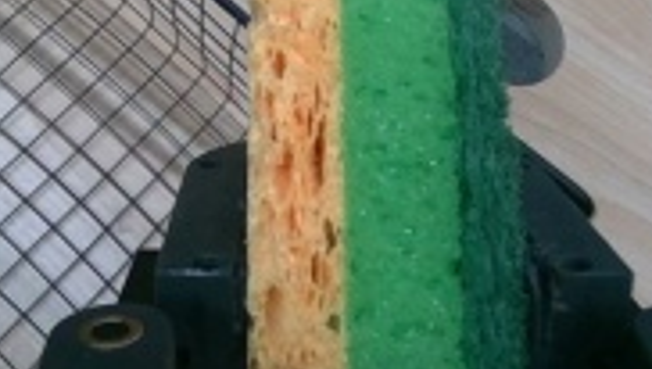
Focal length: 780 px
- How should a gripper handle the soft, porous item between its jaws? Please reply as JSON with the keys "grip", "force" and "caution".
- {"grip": "close the jaws on its two opposite outer faces", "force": "light to moderate, just enough to stop it slipping", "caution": "it is likely to compress, so avoid squeezing hard and keep it clear of the wire grid"}
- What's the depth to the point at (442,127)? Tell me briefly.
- 7.7 cm from the camera.
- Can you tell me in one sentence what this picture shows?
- A close-up shows layered orange, bright green and dark green spongy material held upright between dark gripper jaws, with a black wire grid and a pale wood-look surface behind.
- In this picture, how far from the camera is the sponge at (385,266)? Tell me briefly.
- Somewhere near 7.3 cm.
